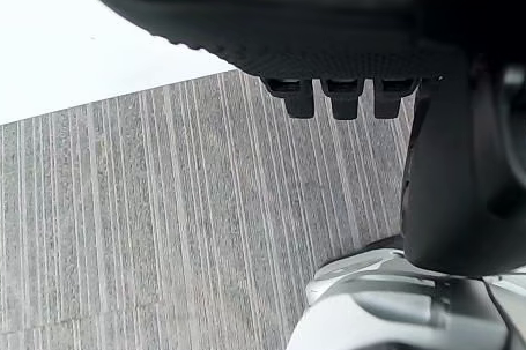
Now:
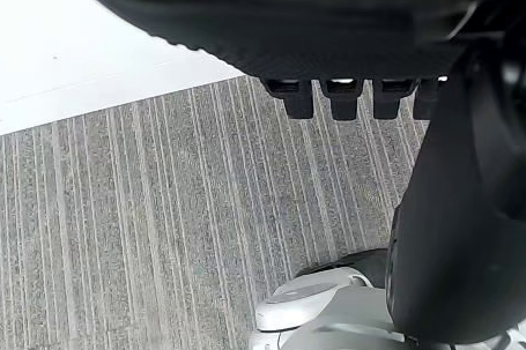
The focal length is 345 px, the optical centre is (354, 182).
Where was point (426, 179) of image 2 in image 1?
on the gripper
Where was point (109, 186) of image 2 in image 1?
[140, 167]
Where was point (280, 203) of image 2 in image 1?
[305, 189]
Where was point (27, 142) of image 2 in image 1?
[63, 122]
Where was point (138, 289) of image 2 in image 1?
[166, 267]
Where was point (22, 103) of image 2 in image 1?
[59, 84]
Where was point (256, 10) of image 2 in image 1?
on the gripper
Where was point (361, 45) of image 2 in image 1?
on the gripper
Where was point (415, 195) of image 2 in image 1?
on the gripper
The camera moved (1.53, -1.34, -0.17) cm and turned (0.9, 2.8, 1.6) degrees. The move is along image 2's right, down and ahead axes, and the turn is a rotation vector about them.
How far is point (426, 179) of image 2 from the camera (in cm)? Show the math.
In image 1: it moves with the camera, so can't triangulate
Estimated depth ≈ 6.9 cm
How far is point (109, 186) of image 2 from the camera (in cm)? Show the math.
In image 1: (140, 167)
Lens distortion: small
Corrected for the turn = (140, 167) rotated by (-0.9, -2.8, -1.6) degrees = (116, 178)
Parallax in y = 178 − 186 = -8 px, too small to triangulate
Estimated depth ≈ 63.9 cm
